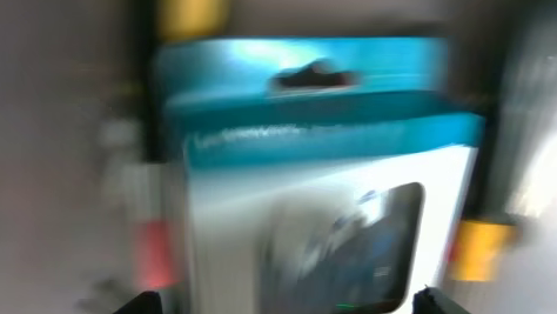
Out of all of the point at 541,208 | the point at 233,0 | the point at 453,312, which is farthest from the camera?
the point at 541,208

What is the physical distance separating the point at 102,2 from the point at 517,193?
0.152 meters

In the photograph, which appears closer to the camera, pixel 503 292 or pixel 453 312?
pixel 453 312

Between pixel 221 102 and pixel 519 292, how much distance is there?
139 millimetres

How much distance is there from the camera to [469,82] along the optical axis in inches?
5.05

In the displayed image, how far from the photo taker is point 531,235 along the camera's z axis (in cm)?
14.0

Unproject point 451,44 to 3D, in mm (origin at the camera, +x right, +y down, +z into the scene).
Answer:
(58, -38, 126)

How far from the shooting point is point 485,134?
13.2 cm

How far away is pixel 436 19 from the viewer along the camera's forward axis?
0.125m

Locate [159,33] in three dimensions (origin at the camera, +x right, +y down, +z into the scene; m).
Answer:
(-0.035, -0.037, 0.117)

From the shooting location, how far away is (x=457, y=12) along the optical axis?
12.3 cm

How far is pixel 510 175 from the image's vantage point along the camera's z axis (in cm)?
13.2

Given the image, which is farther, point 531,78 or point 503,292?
point 503,292

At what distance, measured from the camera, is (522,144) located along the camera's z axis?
13.1cm

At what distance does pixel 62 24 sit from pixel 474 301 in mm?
177

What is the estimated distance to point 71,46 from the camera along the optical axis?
116 mm

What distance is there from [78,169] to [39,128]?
1.9 cm

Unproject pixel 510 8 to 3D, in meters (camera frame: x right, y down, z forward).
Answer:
(0.075, -0.048, 0.120)

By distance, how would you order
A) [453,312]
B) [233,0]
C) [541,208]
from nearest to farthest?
[453,312] < [233,0] < [541,208]

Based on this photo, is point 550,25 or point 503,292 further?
point 503,292

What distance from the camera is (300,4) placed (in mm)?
122

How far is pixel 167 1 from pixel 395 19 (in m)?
0.072
